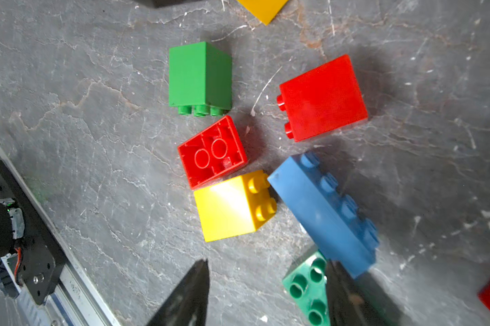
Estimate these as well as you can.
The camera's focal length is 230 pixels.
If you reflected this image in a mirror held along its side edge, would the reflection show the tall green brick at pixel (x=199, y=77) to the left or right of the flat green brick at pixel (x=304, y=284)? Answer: right
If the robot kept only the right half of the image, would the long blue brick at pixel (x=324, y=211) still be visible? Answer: yes
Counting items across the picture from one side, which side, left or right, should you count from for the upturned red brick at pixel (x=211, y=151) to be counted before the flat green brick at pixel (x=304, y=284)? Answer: left
